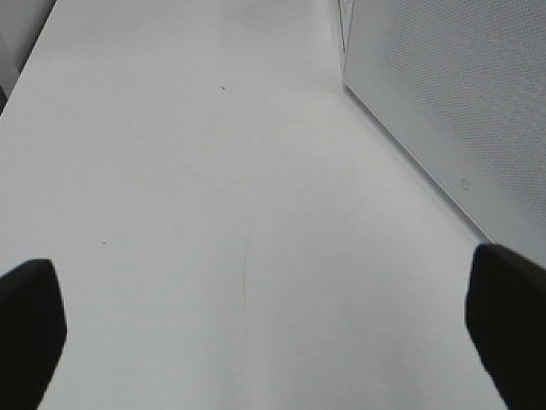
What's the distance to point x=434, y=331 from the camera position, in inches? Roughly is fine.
15
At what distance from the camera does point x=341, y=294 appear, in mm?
393
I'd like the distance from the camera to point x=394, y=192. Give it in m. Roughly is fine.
0.45
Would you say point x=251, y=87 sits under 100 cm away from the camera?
Yes
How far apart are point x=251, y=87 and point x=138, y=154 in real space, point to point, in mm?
141
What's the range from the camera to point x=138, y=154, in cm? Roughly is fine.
49
